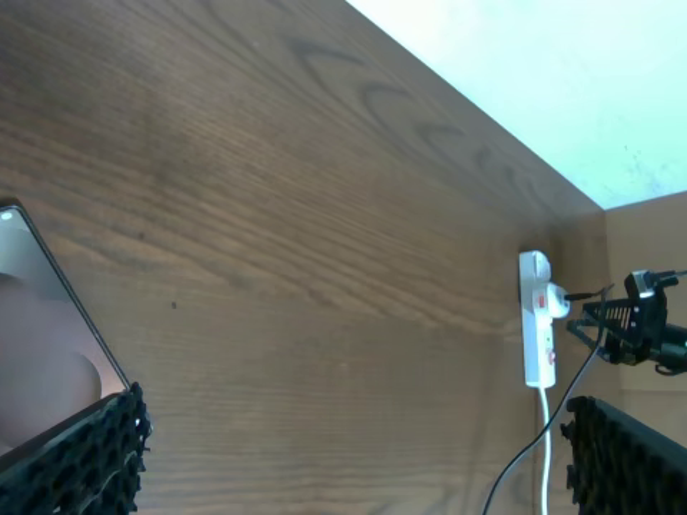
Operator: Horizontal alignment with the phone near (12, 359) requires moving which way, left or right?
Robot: left
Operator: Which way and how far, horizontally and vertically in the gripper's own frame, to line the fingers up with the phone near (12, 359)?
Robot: left 0.199 metres; down 0.091 metres
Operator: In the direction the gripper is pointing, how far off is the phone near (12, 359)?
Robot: approx. 0.134 metres
